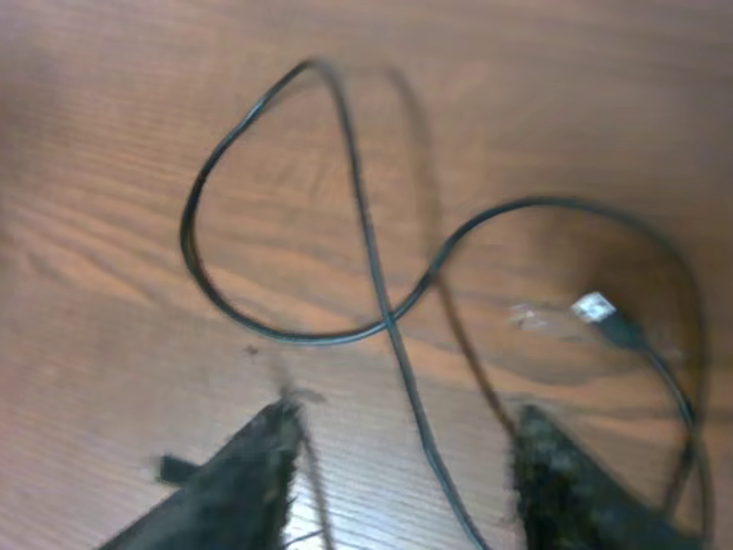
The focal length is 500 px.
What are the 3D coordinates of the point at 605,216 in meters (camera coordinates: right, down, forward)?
(0.126, -0.031, 0.252)

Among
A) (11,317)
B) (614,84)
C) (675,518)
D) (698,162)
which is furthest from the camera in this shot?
(11,317)

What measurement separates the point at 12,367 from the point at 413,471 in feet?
0.83

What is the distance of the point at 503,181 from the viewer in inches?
10.63

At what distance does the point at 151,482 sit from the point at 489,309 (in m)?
0.21

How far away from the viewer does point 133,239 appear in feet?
1.05

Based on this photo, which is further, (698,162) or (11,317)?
(11,317)

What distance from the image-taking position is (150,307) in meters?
0.30

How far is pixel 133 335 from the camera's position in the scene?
303 mm

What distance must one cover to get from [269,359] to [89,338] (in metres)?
0.12

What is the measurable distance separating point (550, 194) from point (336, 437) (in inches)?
6.78

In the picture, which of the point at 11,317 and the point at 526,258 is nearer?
the point at 526,258

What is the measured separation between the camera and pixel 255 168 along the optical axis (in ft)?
1.02

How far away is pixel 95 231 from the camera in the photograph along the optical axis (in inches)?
12.89

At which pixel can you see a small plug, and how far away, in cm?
(597,310), 24.2 cm

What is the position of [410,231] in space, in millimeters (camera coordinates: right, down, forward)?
(25, -24, 276)

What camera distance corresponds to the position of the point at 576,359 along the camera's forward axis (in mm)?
240

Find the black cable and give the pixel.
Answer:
[359, 182]

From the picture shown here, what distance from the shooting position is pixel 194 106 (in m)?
0.33
